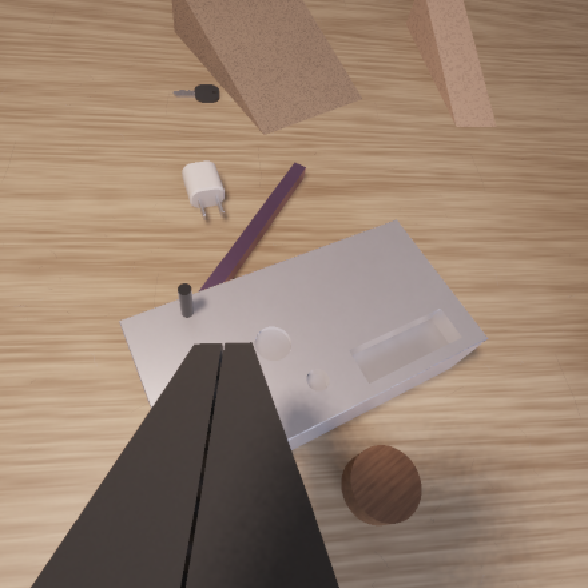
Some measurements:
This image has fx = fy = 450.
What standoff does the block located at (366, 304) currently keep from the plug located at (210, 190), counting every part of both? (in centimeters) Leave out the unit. 7.0
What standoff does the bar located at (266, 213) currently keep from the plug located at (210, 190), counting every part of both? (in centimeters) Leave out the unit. 2.0
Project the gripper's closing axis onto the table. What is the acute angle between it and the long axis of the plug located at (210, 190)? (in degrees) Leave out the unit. 74
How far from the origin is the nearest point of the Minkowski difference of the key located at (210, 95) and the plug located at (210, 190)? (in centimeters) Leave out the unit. 8.8
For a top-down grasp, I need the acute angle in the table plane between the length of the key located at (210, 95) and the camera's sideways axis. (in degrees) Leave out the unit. 9
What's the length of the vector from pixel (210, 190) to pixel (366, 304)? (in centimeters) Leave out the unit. 13.8
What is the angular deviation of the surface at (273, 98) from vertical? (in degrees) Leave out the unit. 72
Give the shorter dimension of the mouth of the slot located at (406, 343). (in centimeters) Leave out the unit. 1.9
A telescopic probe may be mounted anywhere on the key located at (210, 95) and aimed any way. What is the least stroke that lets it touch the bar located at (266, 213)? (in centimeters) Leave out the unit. 10.1
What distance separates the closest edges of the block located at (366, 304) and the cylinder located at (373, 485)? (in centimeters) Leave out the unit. 1.8
